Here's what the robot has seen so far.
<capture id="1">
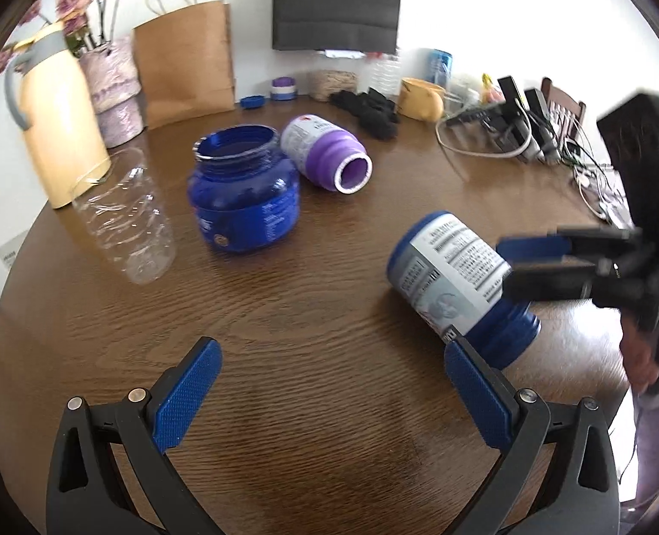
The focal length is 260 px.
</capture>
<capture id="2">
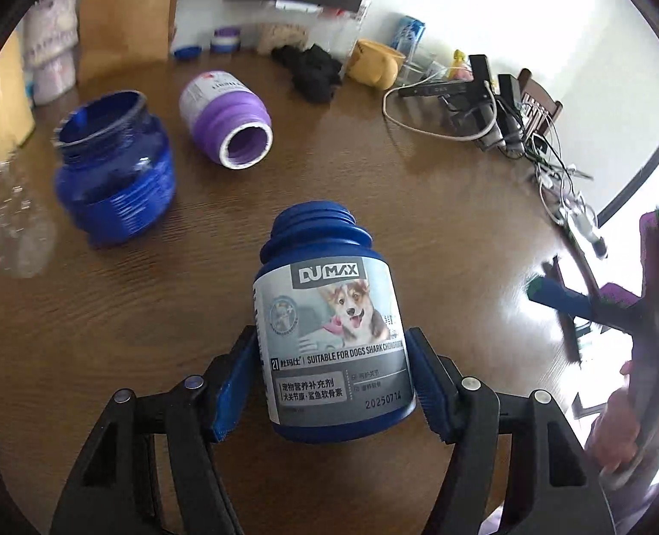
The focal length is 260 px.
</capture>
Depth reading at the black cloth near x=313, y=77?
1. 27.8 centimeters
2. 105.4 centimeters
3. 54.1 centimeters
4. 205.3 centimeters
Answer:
1
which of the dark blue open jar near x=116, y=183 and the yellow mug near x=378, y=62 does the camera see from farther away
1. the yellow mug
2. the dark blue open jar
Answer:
1
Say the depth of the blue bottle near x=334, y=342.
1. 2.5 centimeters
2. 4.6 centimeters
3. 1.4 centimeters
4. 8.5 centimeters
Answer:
4
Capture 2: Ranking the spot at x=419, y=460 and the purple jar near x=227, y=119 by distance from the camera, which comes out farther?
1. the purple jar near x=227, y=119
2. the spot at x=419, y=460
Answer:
1
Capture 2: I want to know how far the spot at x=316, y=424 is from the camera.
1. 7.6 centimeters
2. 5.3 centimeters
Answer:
1
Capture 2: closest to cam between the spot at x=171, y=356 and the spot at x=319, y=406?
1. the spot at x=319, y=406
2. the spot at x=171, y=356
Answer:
1
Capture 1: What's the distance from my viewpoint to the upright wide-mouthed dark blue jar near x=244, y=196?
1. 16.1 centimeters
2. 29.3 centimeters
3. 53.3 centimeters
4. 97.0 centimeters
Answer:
1
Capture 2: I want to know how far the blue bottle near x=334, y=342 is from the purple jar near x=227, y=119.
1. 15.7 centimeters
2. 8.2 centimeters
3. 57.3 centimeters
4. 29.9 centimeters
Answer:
1
